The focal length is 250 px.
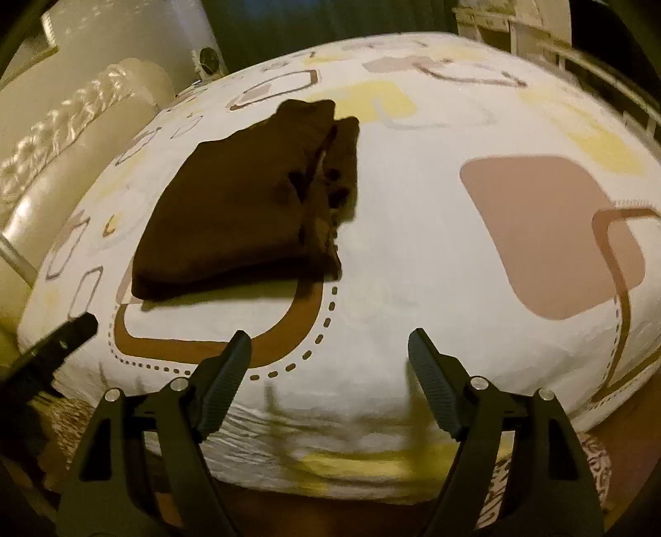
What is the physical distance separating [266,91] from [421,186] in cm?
56.4

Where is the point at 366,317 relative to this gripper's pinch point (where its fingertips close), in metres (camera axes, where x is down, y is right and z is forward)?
(-0.007, 0.020, 0.019)

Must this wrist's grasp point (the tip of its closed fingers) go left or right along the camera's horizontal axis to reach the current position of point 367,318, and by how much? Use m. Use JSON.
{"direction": "right", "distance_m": 0.021}

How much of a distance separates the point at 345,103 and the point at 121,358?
17.90 inches

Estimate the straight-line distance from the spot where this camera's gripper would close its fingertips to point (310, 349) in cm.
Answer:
2.3

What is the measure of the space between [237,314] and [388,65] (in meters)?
0.64

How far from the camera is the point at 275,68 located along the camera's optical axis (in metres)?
0.78

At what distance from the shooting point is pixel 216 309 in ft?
0.58

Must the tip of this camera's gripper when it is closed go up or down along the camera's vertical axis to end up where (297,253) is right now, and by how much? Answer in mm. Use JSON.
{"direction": "up", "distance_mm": 45}

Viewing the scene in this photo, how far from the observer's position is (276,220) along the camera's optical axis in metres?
0.16

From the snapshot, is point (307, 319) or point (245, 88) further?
point (245, 88)

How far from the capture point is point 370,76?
425 millimetres

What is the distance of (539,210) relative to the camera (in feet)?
0.51

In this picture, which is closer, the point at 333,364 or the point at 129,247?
the point at 333,364

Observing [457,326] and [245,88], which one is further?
[245,88]

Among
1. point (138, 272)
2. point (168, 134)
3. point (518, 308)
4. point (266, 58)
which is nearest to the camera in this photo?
point (518, 308)

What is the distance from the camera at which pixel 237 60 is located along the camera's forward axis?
198.0 cm

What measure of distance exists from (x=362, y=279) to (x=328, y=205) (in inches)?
2.31

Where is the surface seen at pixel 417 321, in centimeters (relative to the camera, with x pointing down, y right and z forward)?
(3.2, 5.1, 13.8)

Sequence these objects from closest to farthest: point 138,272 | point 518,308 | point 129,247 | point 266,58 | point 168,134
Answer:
point 518,308 < point 138,272 < point 129,247 < point 168,134 < point 266,58

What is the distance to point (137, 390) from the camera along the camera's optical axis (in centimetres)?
15.0

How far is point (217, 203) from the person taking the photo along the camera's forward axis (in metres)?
0.19

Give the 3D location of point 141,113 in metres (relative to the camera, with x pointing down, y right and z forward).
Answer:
(-0.906, -1.110, 0.979)

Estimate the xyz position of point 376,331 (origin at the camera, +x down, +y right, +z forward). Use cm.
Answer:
(3.7, 2.7, 14.2)

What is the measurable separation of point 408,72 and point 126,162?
3.119 ft

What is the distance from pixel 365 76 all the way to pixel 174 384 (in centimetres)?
59.2

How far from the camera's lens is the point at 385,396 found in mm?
119
